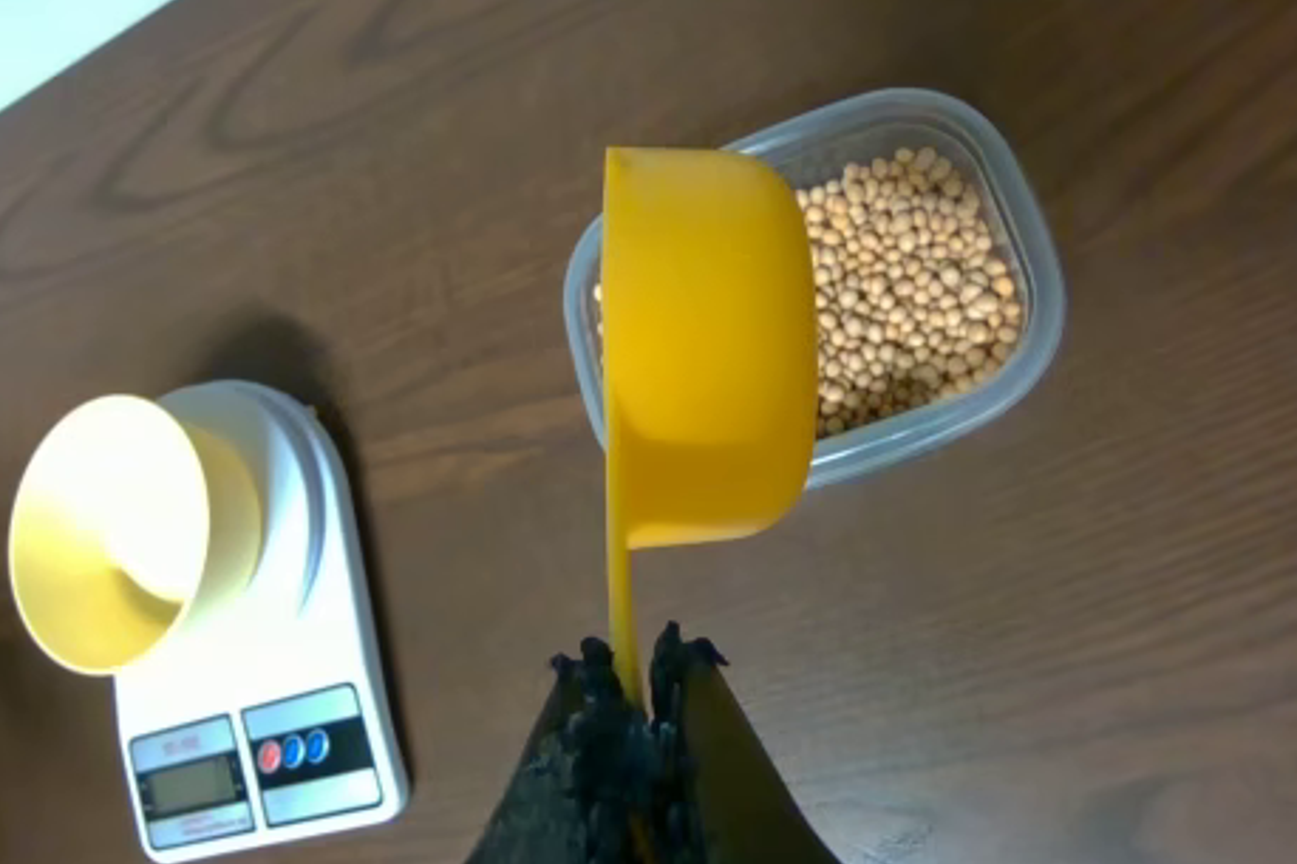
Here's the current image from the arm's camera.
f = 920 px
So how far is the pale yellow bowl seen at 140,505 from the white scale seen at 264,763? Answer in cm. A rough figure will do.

14 cm.

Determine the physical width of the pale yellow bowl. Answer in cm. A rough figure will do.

12 cm.

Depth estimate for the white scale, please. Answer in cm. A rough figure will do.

42 cm.

